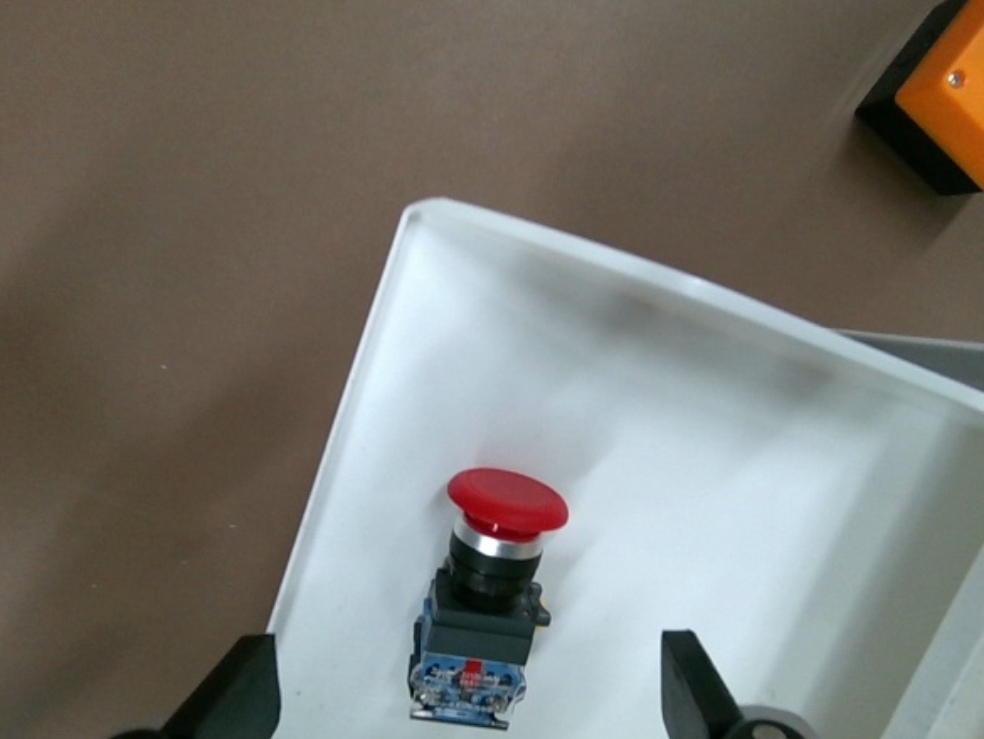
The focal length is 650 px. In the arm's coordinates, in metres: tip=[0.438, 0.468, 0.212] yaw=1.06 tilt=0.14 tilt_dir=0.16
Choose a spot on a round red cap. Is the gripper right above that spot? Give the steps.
Round red cap: pixel (510, 505)
Spot straight below the gripper: (464, 566)
Error right in the image ≈ 0.016 m
Error up in the image ≈ 0.019 m
Image right, in the arm's axes = (cos(yaw), sin(yaw)) = (cos(1.06), sin(1.06)) = (0.489, 0.872)
Image up, in the arm's axes = (-sin(yaw), cos(yaw)) = (-0.872, 0.489)
Move = error right × image right + error up × image up = 0.016 × (0.489, 0.872) + 0.019 × (-0.872, 0.489) = (-0.009, 0.023) m
Target = tip + move = (0.438, 0.468) + (-0.009, 0.023) = (0.429, 0.491) m
Length of the move = √((-0.009)² + 0.023²) = 0.025 m
Lined up (within 0.02 m)? 0.025 ≥ 0.02, so no
